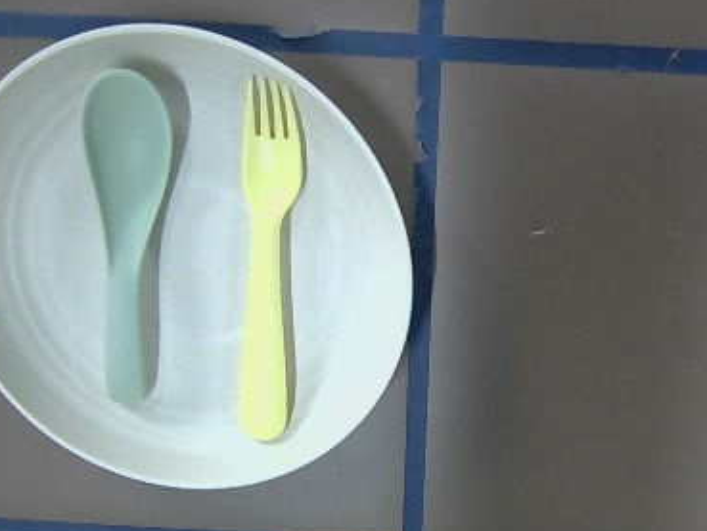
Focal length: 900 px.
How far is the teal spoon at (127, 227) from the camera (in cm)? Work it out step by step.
True size ≈ 14.8 cm
Edge pixels: (127, 69), (127, 405)
Size in pixels = 405 - 69 = 336 px
Distance from the camera = focal length * true size / size in pixels = 900 * 14.8 / 336 = 39.6 cm
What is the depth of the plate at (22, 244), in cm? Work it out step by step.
True size ≈ 19.9 cm
Edge pixels: (0, 81), (350, 431)
Size in pixels = sqrt((350 - 0)^2 + (431 - 81)^2) = 495 px
Distance from the camera = focal length * true size / size in pixels = 900 * 19.9 / 495 = 36.2 cm
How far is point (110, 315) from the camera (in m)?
0.402
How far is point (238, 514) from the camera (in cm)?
44.9
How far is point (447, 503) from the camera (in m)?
0.441
